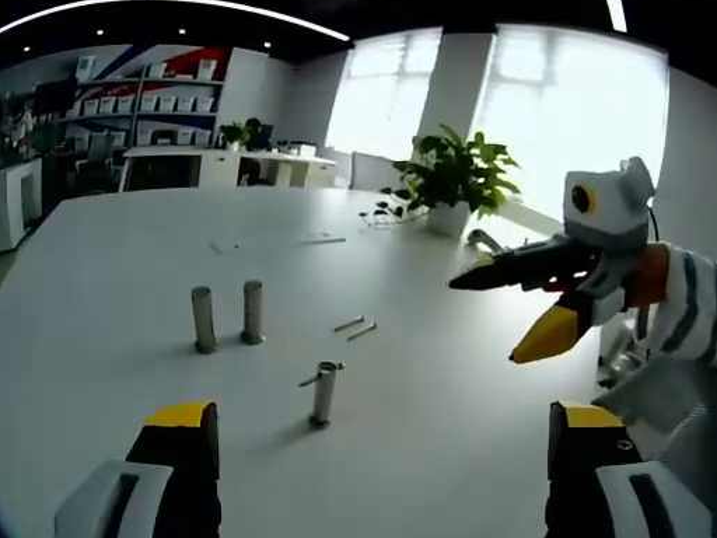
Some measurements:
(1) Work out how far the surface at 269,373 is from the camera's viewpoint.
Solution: 25.9 cm.
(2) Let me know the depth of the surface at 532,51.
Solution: 179.9 cm.
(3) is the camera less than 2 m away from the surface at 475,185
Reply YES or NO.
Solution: YES.
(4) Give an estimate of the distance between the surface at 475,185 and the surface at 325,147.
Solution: 389.3 cm.
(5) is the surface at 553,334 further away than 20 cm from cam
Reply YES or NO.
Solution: NO.
